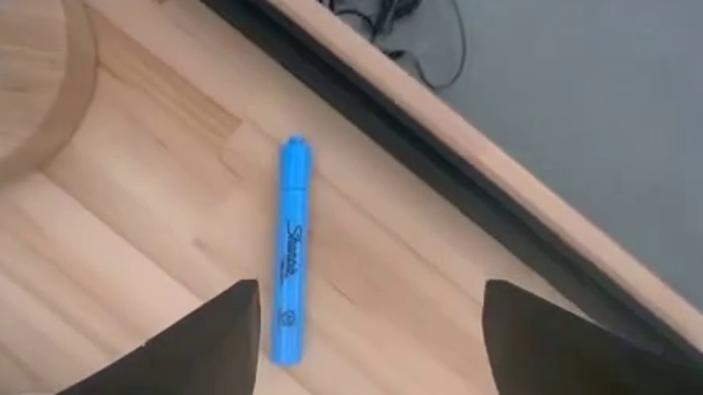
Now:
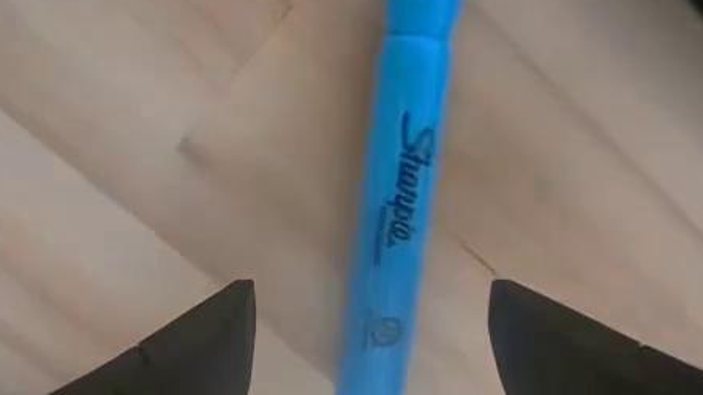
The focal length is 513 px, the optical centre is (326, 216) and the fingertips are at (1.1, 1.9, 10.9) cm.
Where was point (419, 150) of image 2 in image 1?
[295, 235]
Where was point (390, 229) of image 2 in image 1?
[286, 270]
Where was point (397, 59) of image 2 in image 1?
[286, 199]
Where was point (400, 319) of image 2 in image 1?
[294, 312]
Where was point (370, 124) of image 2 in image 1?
[275, 226]
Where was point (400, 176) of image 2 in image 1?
[288, 246]
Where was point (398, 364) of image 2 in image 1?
[296, 335]
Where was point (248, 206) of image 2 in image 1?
[223, 268]
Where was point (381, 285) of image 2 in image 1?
[284, 296]
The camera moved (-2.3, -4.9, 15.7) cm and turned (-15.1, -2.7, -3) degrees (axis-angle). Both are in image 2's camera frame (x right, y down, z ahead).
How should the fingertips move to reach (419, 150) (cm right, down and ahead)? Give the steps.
Match in image 1: (295, 235)
Lens distortion: small
With the camera's turn undone = (295, 235) rotated by (15.1, 2.7, 3) degrees = (321, 97)
Disparity in x = 321 - 419 = -98 px
Pixels from centre = 321 - 326 = -5 px
Depth = (focal length * move right - pixels from centre * move ahead) / disparity = (513 * (-2.3) - (-5) * 15.7) / (-98) = (-1179.9 - (-78.5)) / (-98) = -1101.4 / (-98) = 11.2 cm
Right of the camera = (x - centre x) * depth / focal length = (419 - 326) * 11.2 / 513 = 2.0 cm
Down from the camera = (y - centre y) * depth / focal length = (150 - 216) * 11.2 / 513 = -1.4 cm
From the fingertips = (right, down, depth) - fingertips = (2.0, -1.4, 11.2) - (1.1, 1.9, 10.9) = (0.9, -3.3, 0.3) cm
If I closed now, would that point be between the fingertips? no
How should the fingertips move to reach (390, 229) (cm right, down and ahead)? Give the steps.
Match in image 1: (286, 270)
Lens distortion: small
With the camera's turn undone = (286, 270) rotated by (15.1, 2.7, 3) degrees = (311, 132)
Disparity in y = 132 - 229 = -97 px
Pixels from centre = 132 - 216 = -84 px
Depth = (focal length * move down - pixels from centre * move ahead) / disparity = (513 * (-4.9) - (-84) * 15.7) / (-97) = (-2513.7 - (-1318.8)) / (-97) = -1194.9 / (-97) = 12.3 cm
Right of the camera = (x - centre x) * depth / focal length = (390 - 326) * 12.3 / 513 = 1.5 cm
Down from the camera = (y - centre y) * depth / focal length = (229 - 216) * 12.3 / 513 = 0.3 cm
From the fingertips = (right, down, depth) - fingertips = (1.5, 0.3, 12.3) - (1.1, 1.9, 10.9) = (0.4, -1.6, 1.4) cm
If I closed now, would that point be between the fingertips? no
